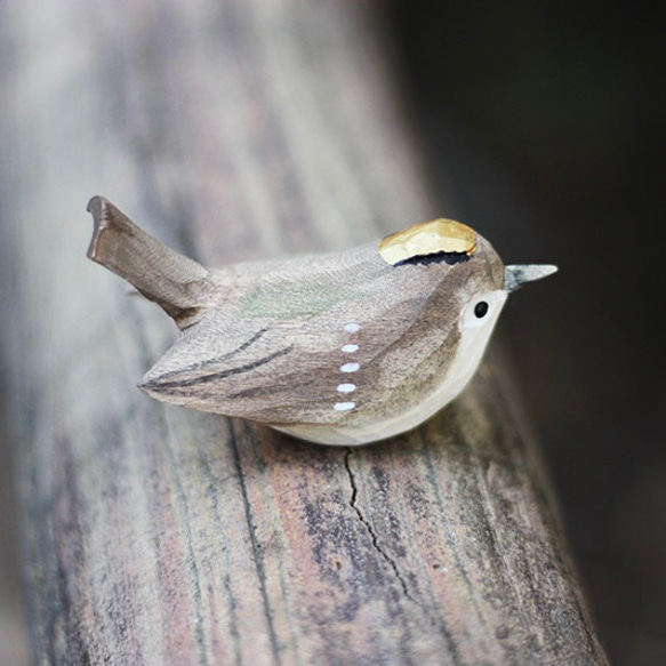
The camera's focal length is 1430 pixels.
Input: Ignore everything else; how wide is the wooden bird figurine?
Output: Around 4 cm
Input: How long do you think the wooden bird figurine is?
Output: Around 10 cm
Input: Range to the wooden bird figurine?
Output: Around 29 cm
